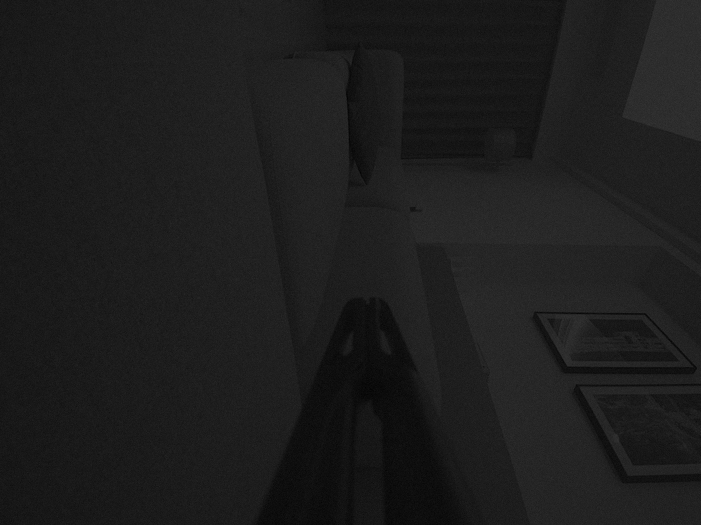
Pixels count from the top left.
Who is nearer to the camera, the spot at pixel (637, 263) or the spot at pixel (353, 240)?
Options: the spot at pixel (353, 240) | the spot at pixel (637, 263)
the spot at pixel (353, 240)
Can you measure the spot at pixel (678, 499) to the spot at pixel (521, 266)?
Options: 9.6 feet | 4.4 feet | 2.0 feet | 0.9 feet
4.4 feet
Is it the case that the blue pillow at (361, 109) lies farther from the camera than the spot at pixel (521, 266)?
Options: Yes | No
No
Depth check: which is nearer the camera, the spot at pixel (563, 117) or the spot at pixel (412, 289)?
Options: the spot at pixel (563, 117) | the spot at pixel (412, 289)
the spot at pixel (412, 289)
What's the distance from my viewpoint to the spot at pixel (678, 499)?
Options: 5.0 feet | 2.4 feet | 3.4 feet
3.4 feet
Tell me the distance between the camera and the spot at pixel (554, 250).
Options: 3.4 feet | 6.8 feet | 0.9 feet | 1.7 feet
6.8 feet
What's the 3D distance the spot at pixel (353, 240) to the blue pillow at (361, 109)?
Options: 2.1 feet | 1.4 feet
2.1 feet
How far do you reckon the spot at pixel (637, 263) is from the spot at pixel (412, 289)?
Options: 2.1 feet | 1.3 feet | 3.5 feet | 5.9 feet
5.9 feet
